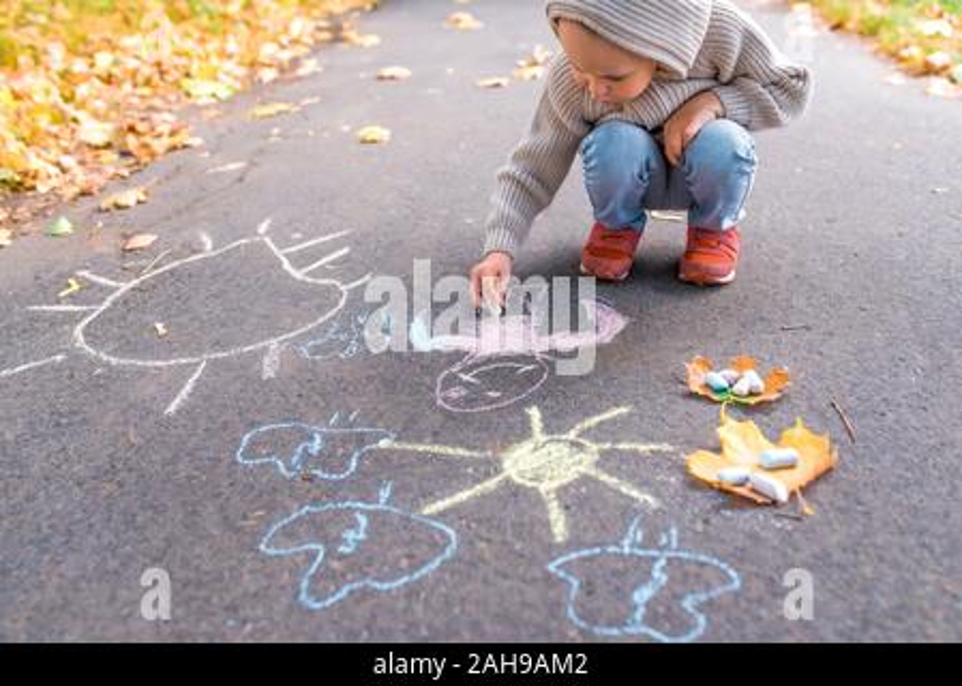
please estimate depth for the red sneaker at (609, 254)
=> 1.84 m
